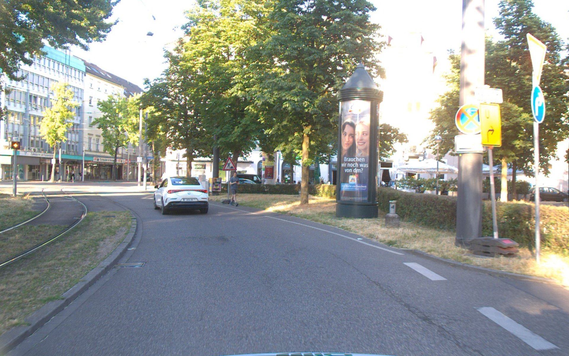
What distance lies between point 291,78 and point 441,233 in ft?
34.0

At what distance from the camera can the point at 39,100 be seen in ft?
243

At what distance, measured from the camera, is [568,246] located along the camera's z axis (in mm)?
8786

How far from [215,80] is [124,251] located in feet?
72.2

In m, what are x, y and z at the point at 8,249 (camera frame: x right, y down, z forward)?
(-5.71, 1.43, 9.72)

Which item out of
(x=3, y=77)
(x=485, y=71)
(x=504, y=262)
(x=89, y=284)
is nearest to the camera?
(x=89, y=284)

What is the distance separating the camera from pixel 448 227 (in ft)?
42.2

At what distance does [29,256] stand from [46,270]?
163 cm

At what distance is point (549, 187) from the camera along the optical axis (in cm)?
4721

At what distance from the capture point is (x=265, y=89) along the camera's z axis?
65.6ft

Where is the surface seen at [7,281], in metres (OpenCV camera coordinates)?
(-4.08, 1.46, 6.92)

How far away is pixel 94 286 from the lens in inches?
268

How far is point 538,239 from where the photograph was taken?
9717 millimetres

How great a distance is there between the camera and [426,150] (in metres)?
57.2

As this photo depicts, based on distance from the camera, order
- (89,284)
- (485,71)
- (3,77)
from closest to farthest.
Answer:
(89,284) < (485,71) < (3,77)

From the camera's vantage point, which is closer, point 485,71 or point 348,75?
point 348,75

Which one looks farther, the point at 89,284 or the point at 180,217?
the point at 180,217

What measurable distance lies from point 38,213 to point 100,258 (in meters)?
10.9

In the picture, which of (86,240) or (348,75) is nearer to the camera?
(86,240)

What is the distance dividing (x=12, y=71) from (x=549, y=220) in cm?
2726

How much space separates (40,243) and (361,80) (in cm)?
1137

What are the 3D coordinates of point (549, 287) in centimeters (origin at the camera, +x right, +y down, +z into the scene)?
(365, 149, 671)

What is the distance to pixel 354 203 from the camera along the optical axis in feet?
55.1
